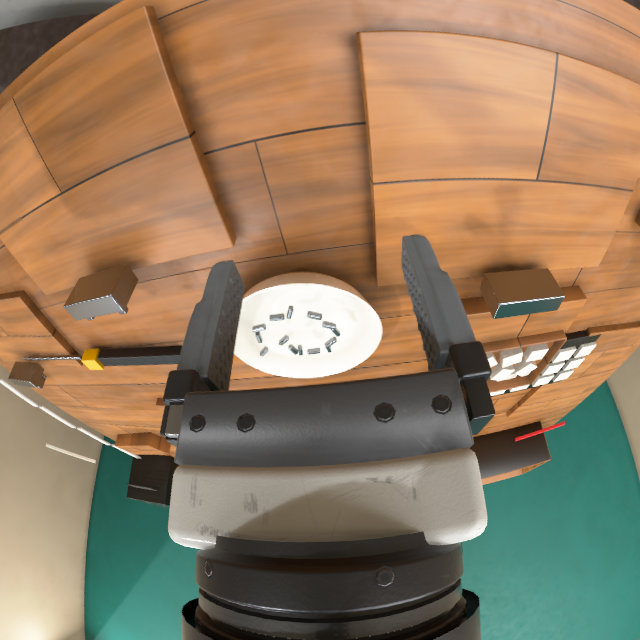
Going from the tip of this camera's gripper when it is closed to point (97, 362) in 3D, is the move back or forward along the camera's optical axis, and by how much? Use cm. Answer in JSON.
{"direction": "forward", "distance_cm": 34.6}

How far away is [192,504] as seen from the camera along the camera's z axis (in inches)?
2.21

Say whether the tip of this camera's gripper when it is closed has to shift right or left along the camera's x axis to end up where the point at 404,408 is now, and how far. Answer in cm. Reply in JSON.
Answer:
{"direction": "right", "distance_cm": 1.9}

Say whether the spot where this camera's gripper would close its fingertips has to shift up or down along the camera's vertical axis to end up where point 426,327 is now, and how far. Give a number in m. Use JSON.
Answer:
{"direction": "down", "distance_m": 0.027}

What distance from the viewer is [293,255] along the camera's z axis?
356 mm

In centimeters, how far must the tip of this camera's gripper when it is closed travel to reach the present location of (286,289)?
26.2

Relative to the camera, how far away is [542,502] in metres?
1.165

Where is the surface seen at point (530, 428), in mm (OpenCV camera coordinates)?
(824, 425, 982)

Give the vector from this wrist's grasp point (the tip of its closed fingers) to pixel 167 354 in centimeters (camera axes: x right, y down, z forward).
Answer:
(-25.5, 8.2, 35.2)

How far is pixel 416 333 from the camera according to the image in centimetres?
48.5

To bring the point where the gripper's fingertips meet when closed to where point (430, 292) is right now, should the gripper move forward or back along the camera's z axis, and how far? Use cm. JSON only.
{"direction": "back", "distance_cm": 3.0}

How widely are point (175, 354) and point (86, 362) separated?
0.653 ft

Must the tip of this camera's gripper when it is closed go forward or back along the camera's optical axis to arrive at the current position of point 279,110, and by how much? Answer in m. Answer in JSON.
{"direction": "forward", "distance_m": 0.097}

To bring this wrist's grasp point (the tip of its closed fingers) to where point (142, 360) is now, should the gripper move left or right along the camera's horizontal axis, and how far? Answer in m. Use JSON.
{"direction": "left", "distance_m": 0.310}

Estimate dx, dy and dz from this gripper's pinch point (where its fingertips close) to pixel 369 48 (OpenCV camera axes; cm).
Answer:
(3.8, -17.9, 4.2)

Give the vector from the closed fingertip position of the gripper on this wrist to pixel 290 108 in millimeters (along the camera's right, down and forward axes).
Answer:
(-25, -156, 96)

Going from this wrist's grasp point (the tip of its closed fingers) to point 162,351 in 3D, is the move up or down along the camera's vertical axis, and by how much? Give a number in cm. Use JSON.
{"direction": "down", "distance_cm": 7.8}

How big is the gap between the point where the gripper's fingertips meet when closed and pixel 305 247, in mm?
228

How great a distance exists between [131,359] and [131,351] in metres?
0.014

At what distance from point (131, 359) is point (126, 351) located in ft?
0.062
